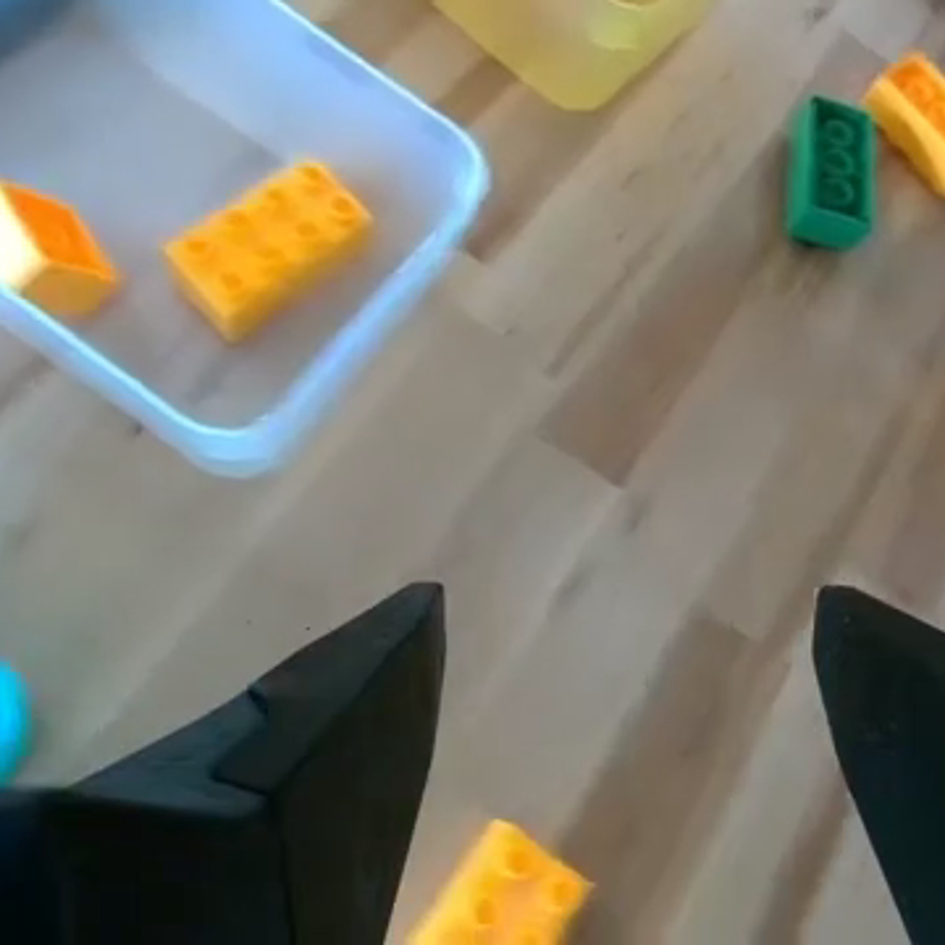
If a wipe transition reveals the image starting from the right edge, is the gripper revealed after or before the yellow studded plastic brick seen at <261, 250>?
Answer:
Before
Would nudging the yellow studded plastic brick seen at <261, 250> rightward in the camera's view give it more room from the green block seen at <828, 213>?
Answer:
No
